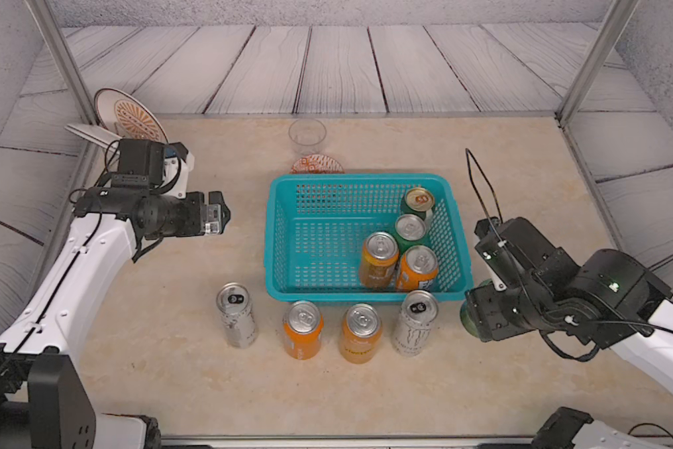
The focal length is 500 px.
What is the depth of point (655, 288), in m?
0.47
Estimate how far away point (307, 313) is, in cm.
79.5
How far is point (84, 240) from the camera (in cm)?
53.2
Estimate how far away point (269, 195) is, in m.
0.96
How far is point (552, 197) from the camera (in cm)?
107.7
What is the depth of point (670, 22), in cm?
92.1
